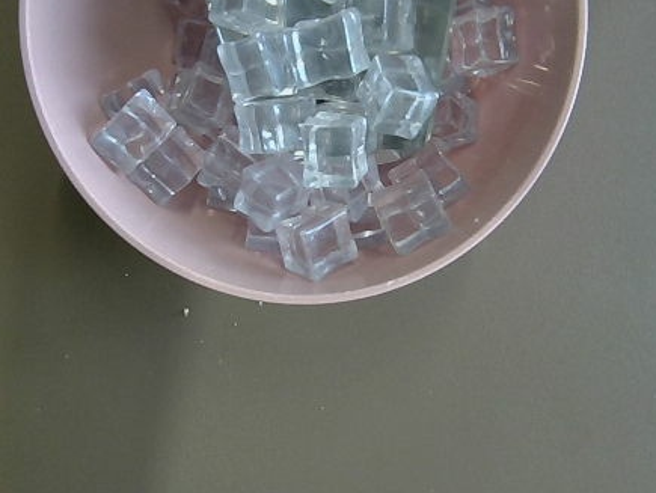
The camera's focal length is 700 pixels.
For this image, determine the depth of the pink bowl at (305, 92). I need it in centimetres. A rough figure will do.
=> about 26cm
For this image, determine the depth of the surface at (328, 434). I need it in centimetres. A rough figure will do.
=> about 36cm
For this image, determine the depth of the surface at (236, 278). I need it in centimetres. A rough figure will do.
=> about 26cm
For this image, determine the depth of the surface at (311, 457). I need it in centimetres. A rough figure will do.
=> about 36cm
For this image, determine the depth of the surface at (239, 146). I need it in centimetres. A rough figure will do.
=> about 28cm
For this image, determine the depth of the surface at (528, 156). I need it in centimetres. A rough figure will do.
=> about 26cm
